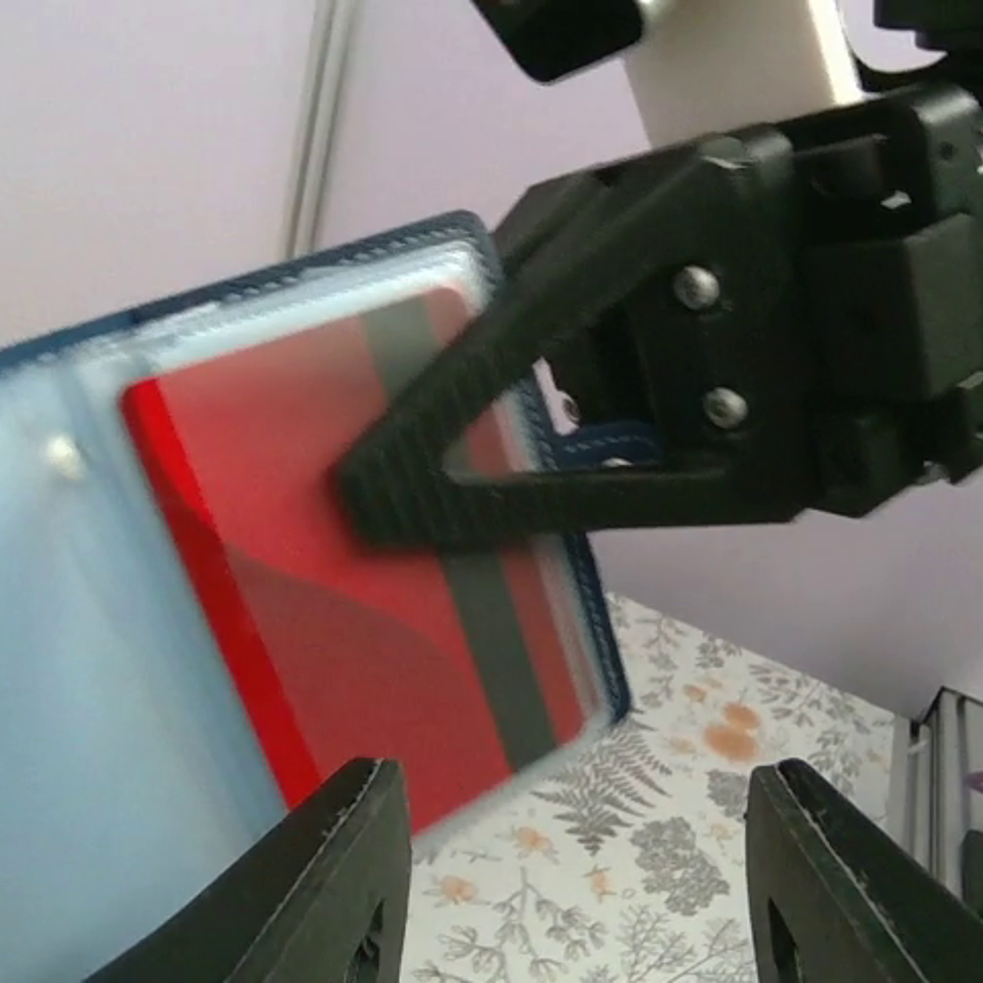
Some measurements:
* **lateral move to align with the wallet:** Left by 7 cm
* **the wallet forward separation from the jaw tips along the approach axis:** 3 cm
